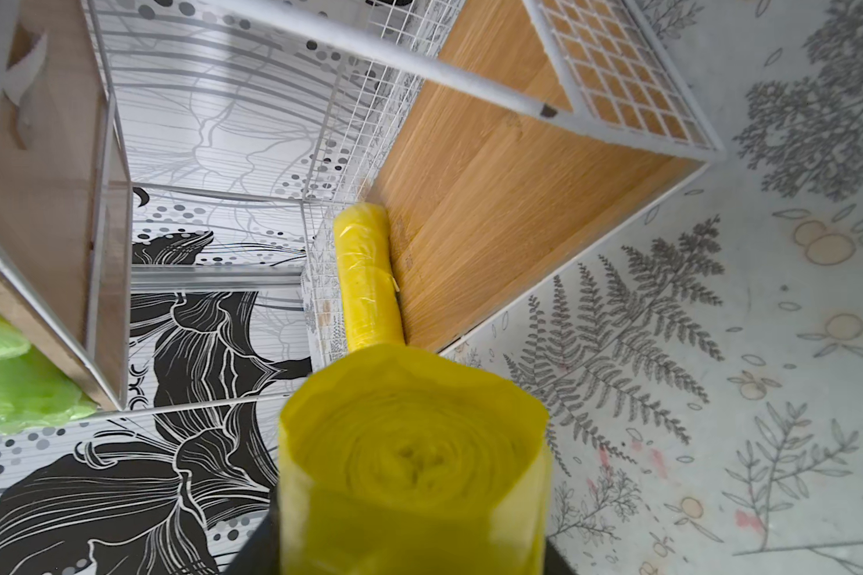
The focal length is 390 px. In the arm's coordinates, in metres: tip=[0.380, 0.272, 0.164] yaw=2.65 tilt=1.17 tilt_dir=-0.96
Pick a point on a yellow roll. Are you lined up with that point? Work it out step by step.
Yellow roll: pixel (372, 315)
Spot straight below the gripper: (723, 435)
Offset right in the picture ≈ -0.240 m
Offset up in the picture ≈ 0.033 m
Picture right, in the arm's axes = (cos(yaw), sin(yaw)) = (cos(2.65), sin(2.65)) = (-0.882, 0.472)
Picture up, in the arm's axes = (-sin(yaw), cos(yaw)) = (-0.472, -0.882)
Move = offset right × picture right + offset up × picture up = -0.240 × (-0.882, 0.472) + 0.033 × (-0.472, -0.882) = (0.196, -0.142) m
Goal = tip + move = (0.380, 0.272) + (0.196, -0.142) = (0.576, 0.130) m
Length of the move = √(0.196² + (-0.142)²) = 0.242 m
Lined up (within 0.02 m)? 0.242 ≥ 0.02, so no
